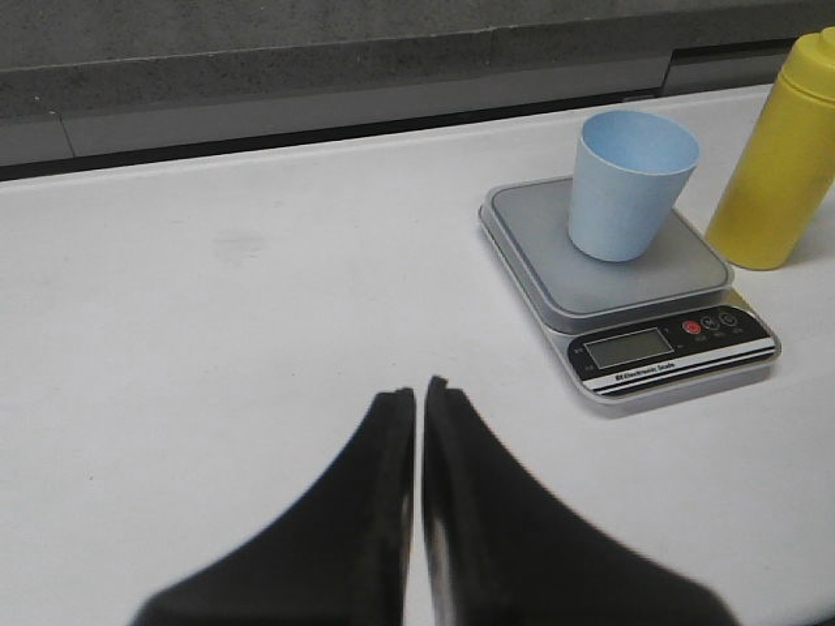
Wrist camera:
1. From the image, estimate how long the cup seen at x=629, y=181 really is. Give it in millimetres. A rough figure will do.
100 millimeters
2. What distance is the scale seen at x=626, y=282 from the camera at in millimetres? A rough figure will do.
436 millimeters
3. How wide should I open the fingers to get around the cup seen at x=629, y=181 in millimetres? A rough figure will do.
66 millimeters
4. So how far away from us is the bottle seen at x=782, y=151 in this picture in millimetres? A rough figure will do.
460 millimeters
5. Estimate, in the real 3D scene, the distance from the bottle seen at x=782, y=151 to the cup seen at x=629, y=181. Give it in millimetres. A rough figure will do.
155 millimeters
